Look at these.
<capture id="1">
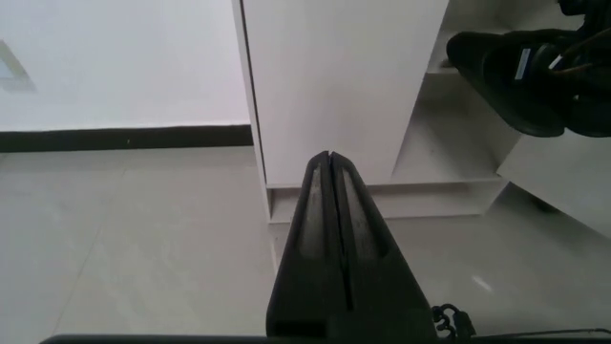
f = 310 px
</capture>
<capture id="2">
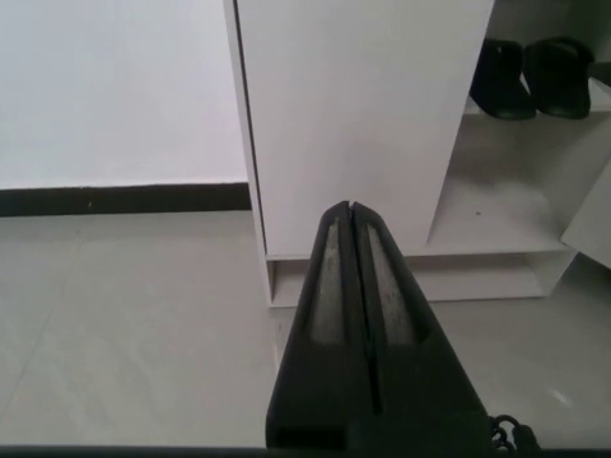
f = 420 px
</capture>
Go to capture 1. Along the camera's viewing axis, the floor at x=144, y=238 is 532 mm out.
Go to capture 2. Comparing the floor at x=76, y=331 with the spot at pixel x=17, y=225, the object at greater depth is the spot at pixel x=17, y=225.
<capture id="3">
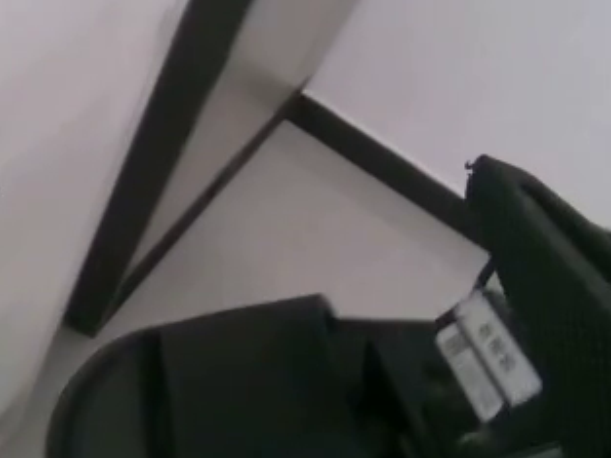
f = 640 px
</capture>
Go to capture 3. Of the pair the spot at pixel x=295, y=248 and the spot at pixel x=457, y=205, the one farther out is the spot at pixel x=457, y=205.
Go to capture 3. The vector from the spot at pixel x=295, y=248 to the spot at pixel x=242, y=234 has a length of 89 mm.
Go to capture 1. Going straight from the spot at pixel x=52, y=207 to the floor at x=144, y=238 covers 198 mm.
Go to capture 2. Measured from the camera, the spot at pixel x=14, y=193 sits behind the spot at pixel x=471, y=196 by 100 mm.
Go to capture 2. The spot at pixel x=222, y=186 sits 661 mm from the camera.
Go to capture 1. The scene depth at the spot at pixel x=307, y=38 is 306 mm.
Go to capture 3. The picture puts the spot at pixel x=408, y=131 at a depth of 1091 mm.
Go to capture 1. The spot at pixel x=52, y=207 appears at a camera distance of 567 mm.
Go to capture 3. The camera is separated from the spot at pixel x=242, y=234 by 955 mm.
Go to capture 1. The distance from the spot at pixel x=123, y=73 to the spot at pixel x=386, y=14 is 467 mm.
